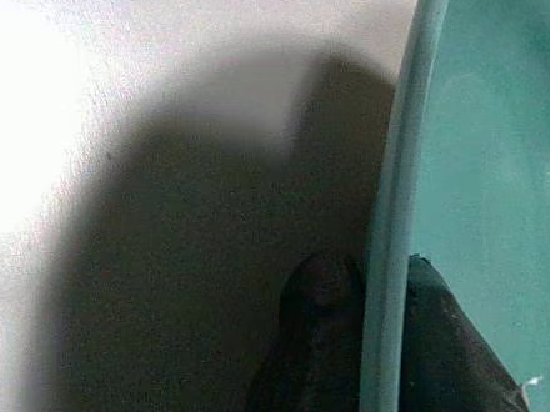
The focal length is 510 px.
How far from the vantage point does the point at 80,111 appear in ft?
0.28

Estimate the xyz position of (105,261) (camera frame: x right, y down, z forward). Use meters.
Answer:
(-0.027, 0.009, 0.084)

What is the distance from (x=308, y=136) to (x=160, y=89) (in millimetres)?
42

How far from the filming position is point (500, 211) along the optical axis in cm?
16.4

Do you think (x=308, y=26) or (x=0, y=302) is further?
(x=308, y=26)

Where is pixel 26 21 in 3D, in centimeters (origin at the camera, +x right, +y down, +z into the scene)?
(-3.7, -2.7, 8.1)

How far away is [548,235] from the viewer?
0.603ft

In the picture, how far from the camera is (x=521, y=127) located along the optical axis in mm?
168

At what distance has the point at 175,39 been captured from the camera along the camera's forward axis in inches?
3.97

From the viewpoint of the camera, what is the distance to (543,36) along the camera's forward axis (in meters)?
0.15

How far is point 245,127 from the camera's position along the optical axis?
0.363 feet

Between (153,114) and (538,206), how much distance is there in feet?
0.48

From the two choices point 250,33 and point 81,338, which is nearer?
point 81,338

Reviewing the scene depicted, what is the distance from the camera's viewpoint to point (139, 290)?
87mm

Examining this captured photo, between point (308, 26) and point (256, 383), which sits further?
point (308, 26)

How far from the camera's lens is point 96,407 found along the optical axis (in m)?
0.08

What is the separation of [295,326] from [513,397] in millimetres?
29

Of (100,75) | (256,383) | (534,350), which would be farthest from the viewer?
(534,350)

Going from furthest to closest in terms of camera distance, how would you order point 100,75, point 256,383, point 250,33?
point 250,33
point 100,75
point 256,383

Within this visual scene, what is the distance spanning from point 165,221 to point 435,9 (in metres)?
0.06

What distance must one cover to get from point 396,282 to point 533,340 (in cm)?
15.3

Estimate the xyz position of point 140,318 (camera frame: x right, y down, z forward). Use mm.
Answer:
(-22, 19, 87)
